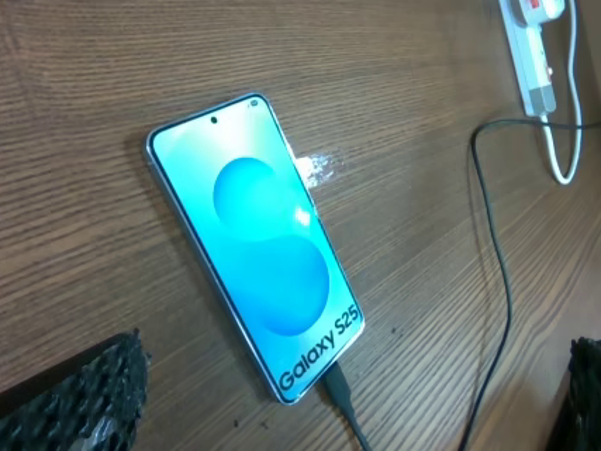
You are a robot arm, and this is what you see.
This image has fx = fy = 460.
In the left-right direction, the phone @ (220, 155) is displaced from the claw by 6.8 cm left.
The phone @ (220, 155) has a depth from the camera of 21.2 cm.
